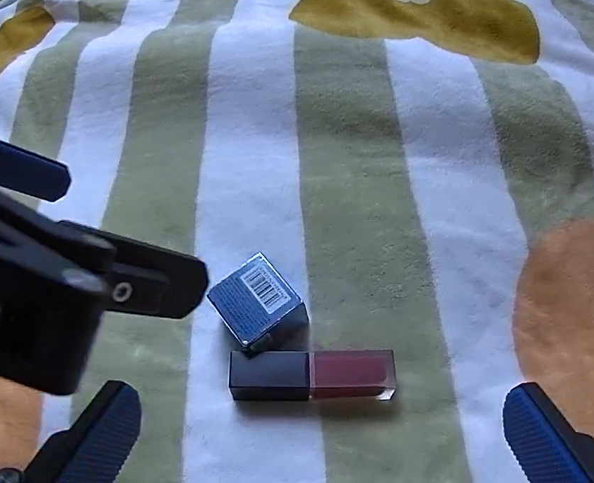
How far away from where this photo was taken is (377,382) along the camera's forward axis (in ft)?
0.662

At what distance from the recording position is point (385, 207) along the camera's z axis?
0.874 ft

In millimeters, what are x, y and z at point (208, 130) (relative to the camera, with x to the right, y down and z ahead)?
(-67, -83, 314)

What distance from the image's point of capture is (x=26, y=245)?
0.070 m

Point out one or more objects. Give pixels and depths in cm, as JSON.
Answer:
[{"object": "small blue box", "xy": [258, 300], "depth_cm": 21.6}, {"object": "lip-gloss tube", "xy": [313, 375], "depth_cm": 20.4}, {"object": "striped flower blanket", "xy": [460, 206], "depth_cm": 26.1}]

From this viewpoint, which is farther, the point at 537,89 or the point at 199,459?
the point at 537,89

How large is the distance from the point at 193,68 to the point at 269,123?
0.293ft

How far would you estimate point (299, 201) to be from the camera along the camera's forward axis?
276 mm

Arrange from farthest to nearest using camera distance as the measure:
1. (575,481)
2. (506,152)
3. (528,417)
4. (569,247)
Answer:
(506,152)
(569,247)
(528,417)
(575,481)

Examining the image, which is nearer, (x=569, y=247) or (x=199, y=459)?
(x=199, y=459)

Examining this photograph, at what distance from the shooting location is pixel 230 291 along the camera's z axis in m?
0.220

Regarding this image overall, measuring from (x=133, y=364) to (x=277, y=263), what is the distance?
103 millimetres

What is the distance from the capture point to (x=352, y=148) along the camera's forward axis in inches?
11.46

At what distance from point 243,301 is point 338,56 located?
0.682 feet

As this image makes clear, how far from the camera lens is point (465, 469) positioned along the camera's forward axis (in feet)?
0.589

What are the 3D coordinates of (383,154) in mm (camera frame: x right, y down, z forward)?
(59, -60, 287)

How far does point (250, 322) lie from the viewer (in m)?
0.211

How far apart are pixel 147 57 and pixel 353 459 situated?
0.346 meters
